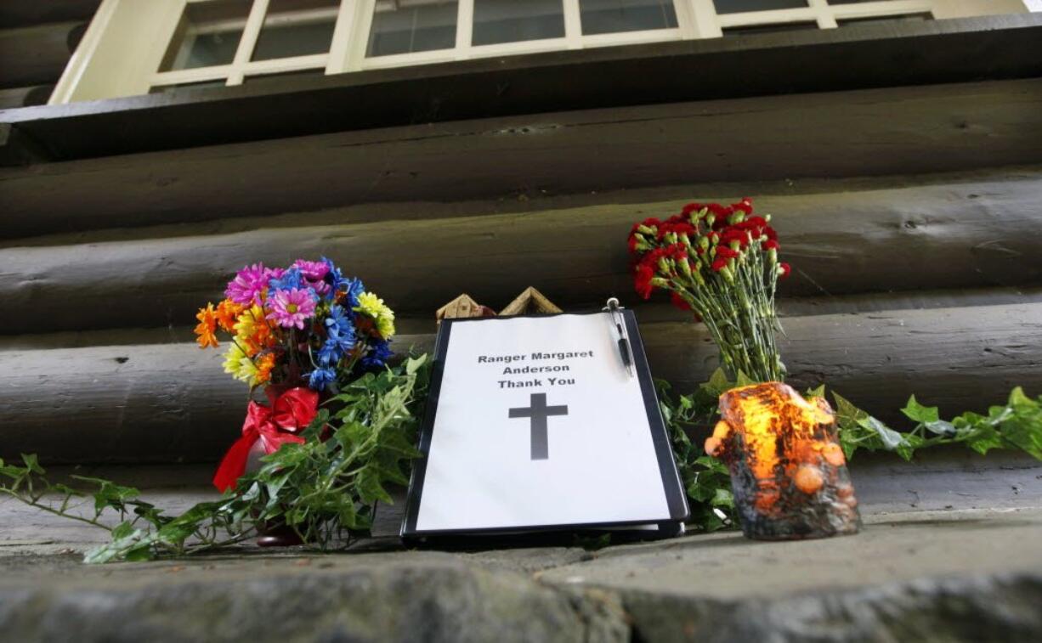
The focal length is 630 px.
> How do the colorful flower bouquet at column 293, row 347 and the flower vase at column 784, row 463 compare, which is closer to the camera?
That's the flower vase.
> The black clipboard vs the point at column 293, row 198, which is nearer the lens?
The black clipboard is closer to the camera.
> i need the depth for the point at column 420, row 524
I need it in millimetres.
I'd say 593 millimetres.
> Depth-wise, which is further back, the point at column 568, row 75 or the red carnation bouquet at column 719, row 279?
It's the point at column 568, row 75.
> Is the point at column 999, row 144 further away from the camera than the red ribbon bow? Return a boolean.
True
